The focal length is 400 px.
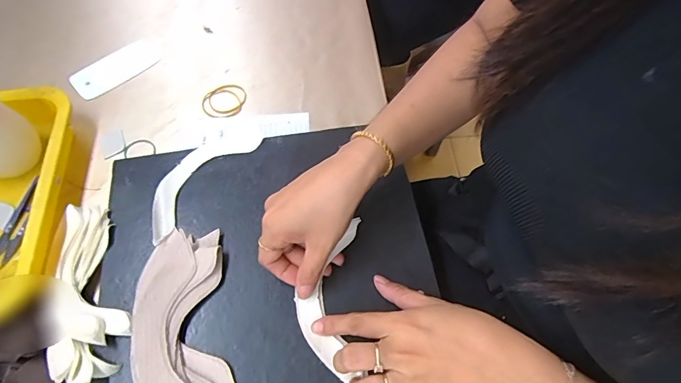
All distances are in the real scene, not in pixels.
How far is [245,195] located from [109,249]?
0.135 meters

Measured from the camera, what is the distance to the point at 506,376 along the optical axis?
0.276 m

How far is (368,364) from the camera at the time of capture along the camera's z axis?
0.290 meters

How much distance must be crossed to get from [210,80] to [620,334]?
479 millimetres

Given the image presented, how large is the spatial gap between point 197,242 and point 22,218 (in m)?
0.192

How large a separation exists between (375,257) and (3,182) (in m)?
0.405

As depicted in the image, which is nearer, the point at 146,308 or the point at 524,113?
the point at 524,113

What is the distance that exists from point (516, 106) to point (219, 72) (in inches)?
15.20

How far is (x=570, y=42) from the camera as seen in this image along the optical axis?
206mm

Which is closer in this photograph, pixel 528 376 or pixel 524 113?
pixel 524 113

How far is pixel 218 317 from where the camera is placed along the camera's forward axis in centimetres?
35.4

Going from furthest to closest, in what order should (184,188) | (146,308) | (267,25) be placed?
(267,25) → (184,188) → (146,308)

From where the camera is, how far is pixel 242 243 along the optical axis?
38.2 centimetres

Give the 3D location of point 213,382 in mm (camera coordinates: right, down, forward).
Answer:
(-103, 155, 323)

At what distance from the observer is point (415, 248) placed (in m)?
0.390

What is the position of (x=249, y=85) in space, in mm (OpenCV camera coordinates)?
(-115, -133, 503)

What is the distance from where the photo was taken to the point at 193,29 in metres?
0.542

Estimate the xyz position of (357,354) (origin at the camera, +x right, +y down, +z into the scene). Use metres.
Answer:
(0.012, 0.119, 0.293)

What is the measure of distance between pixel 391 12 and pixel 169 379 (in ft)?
2.246

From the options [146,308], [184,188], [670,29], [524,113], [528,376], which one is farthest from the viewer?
[184,188]

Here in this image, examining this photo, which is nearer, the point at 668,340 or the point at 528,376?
the point at 668,340

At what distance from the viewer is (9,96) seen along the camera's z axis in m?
0.429

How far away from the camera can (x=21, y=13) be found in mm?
517
